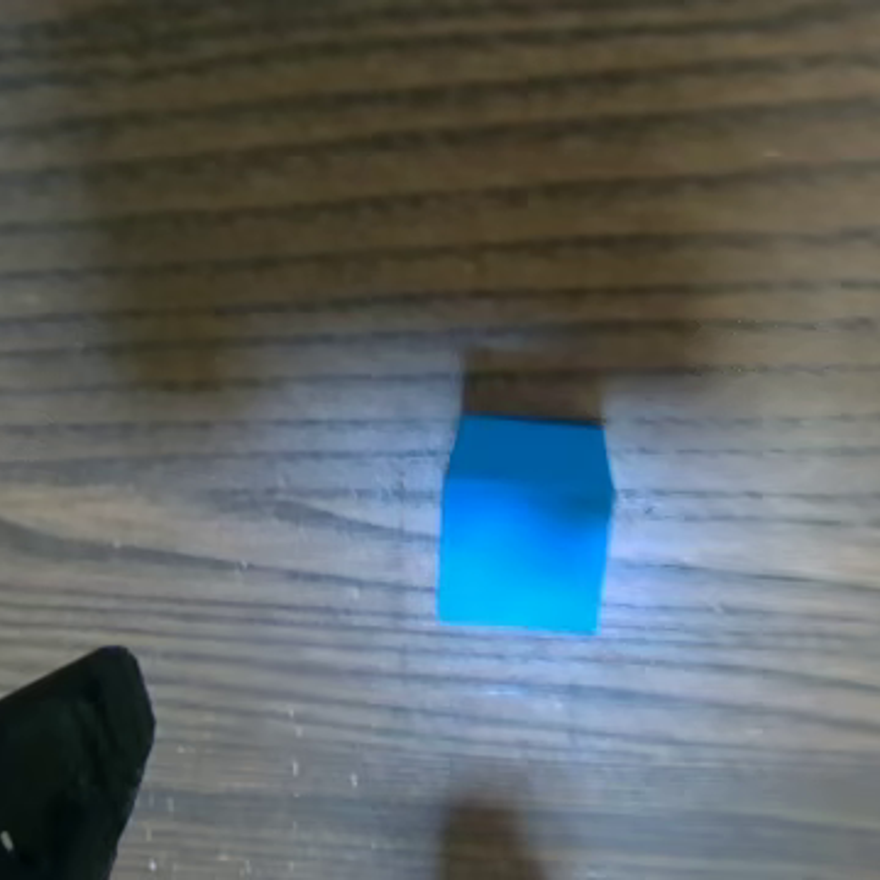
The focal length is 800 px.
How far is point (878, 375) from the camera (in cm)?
14.5
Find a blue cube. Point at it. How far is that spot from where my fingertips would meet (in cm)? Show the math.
Where the fingertips would meet: pixel (526, 694), depth ~ 9.9 cm
Blue cube: pixel (531, 490), depth ~ 12.2 cm
Forward = object depth - fingertip depth = 12.2 - 9.9 = 2.3 cm
Right of the fingertips ~ 0.1 cm
Down from the fingertips ~ -2.4 cm
Distance = sqrt(forward**2 + right**2 + down**2) = sqrt(2.3**2 + 0.1**2 + (-2.4)**2) = 3.3 cm
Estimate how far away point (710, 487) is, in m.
0.15
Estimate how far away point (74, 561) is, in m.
0.16
